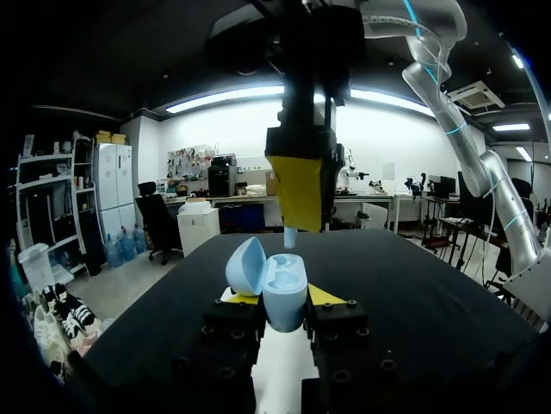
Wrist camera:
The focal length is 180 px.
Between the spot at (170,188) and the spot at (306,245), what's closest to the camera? the spot at (306,245)
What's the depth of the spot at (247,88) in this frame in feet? 7.3 ft
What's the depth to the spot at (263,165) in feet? 9.8 ft
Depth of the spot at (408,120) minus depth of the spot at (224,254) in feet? 7.3 ft
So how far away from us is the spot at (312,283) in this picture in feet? 1.1 ft
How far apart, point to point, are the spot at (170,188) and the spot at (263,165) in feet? 6.3 ft
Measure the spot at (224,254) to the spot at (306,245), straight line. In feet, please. 0.8 ft
